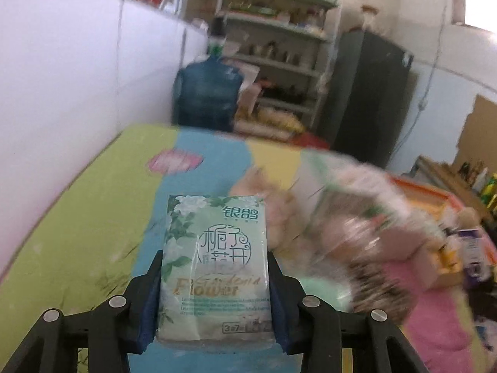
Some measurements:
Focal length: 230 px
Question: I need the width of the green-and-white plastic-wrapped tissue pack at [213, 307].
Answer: Around 1.8 in.

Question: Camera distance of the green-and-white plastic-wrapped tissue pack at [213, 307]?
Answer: Around 3.3 in.

